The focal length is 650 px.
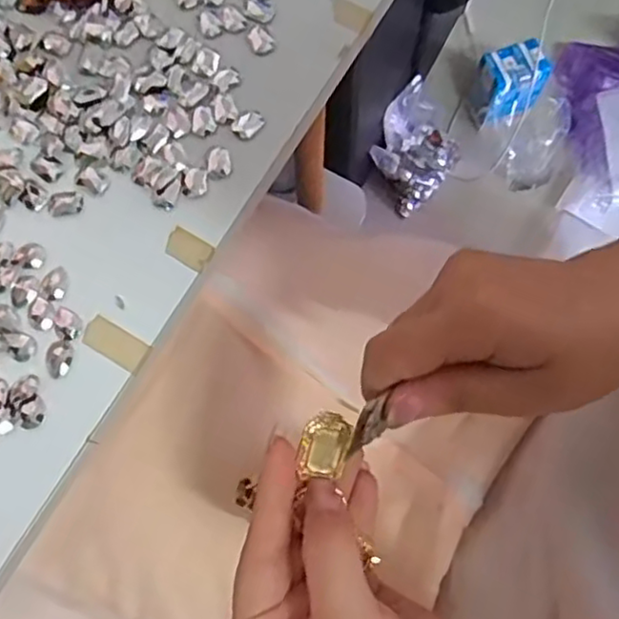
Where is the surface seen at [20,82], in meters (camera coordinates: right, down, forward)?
(-0.155, -0.122, 0.352)

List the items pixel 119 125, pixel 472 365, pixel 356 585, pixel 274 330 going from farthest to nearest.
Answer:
pixel 274 330 > pixel 119 125 > pixel 472 365 > pixel 356 585

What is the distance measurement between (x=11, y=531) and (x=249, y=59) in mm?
264

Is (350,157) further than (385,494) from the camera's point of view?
Yes

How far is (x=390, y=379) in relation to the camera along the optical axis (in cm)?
23.5

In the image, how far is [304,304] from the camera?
39.2 centimetres

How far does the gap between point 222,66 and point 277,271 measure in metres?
0.119

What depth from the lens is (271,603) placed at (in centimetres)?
23.1

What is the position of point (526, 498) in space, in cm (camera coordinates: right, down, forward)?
(11.9, 10.4, 35.7)

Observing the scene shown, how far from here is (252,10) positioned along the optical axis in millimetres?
365

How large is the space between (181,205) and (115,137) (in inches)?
2.00

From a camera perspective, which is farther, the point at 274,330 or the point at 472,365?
the point at 274,330

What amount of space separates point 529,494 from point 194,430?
0.624 feet

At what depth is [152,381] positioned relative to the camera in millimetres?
362

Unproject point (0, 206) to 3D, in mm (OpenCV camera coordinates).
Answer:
(-158, -53, 334)

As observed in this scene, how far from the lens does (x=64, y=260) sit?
32.6 centimetres

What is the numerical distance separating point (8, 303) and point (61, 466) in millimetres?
85

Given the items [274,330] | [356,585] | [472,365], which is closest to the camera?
[356,585]

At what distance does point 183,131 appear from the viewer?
344 millimetres

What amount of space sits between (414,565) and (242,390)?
13.9 cm

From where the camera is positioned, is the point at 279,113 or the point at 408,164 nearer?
the point at 279,113

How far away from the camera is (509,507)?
36.1 centimetres

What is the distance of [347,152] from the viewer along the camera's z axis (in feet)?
2.606
